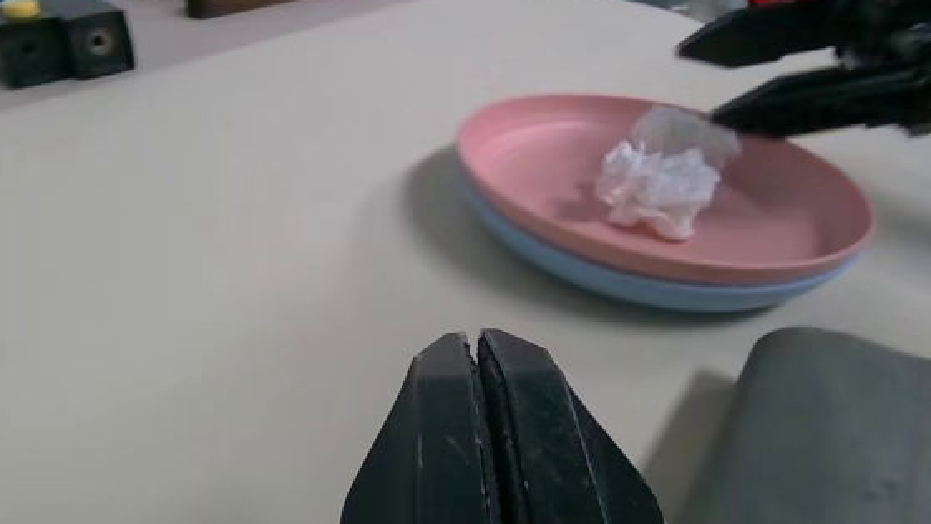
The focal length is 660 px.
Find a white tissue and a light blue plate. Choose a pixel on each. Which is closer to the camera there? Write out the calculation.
White tissue: pixel (658, 178), depth ≈ 29.8 cm
Light blue plate: pixel (633, 287), depth ≈ 26.3 cm
Comparison: 26.3 < 29.8
Closer: light blue plate
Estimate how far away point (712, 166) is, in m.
0.31
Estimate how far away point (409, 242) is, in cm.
29.8
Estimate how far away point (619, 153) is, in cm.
30.5
